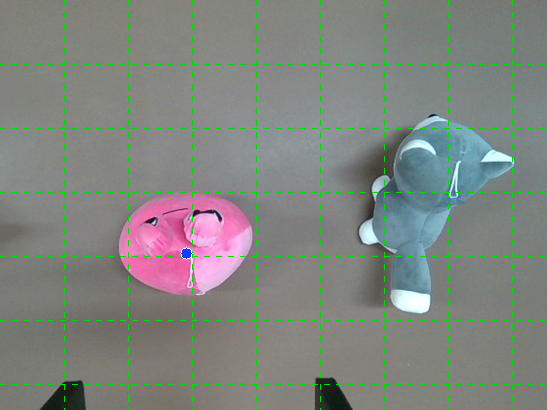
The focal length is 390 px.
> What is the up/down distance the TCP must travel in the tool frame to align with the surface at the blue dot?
0.8 cm up.
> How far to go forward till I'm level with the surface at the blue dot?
About 33.6 cm along the axis.
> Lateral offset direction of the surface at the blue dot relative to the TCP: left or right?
Left for the surface at the blue dot.
